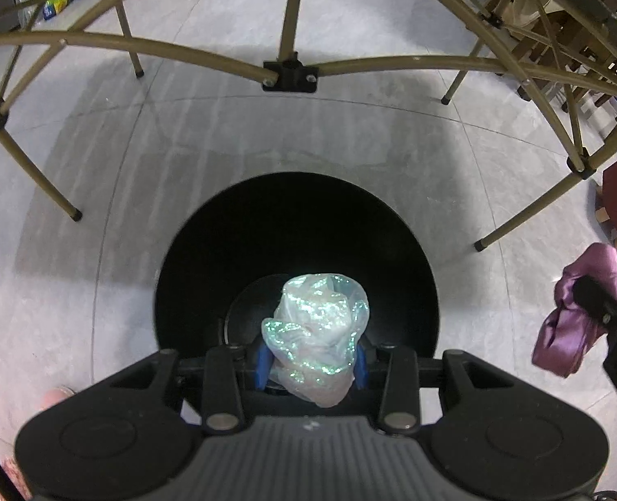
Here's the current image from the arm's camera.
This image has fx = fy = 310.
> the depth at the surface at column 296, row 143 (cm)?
60.3
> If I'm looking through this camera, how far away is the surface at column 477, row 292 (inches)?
21.4
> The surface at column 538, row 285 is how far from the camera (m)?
0.572
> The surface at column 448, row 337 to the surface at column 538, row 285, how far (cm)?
30.8
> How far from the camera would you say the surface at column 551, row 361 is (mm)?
146
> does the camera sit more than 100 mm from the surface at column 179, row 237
Yes
